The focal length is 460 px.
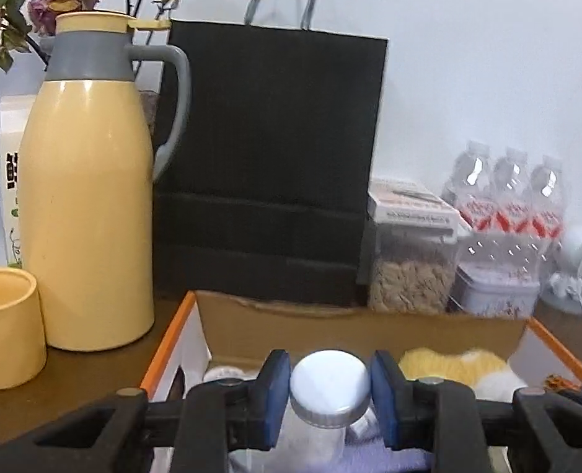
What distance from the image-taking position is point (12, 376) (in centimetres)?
33.5

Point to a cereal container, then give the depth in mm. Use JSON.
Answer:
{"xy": [412, 246], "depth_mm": 528}

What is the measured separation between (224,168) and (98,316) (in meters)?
0.220

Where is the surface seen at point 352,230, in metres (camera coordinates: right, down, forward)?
(0.071, -0.007, 0.531)

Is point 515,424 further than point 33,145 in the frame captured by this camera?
No

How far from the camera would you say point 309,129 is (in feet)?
1.672

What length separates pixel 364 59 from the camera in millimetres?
481

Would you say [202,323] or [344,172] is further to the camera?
[344,172]

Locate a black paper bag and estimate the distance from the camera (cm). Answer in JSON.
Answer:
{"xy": [267, 157], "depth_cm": 52.1}

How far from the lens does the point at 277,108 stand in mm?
508

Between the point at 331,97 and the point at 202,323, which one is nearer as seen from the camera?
the point at 202,323

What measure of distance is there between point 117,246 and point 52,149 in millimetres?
108

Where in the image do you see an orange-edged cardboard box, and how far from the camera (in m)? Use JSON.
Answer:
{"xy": [359, 322], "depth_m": 0.409}

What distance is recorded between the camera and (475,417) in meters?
0.082

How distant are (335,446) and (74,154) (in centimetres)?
31.0

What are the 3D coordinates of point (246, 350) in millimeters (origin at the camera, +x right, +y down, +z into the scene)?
(-42, 105, 420)

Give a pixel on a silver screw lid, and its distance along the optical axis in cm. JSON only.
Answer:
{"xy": [330, 384], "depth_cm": 13.5}

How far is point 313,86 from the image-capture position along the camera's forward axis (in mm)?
497

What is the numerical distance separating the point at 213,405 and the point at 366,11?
60.1 cm

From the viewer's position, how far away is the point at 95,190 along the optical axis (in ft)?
1.246

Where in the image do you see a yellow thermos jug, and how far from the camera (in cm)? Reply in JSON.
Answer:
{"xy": [87, 206], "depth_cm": 38.0}

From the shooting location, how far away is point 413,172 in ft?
2.086

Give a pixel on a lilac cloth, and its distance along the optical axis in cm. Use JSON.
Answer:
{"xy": [365, 463], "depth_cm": 26.2}
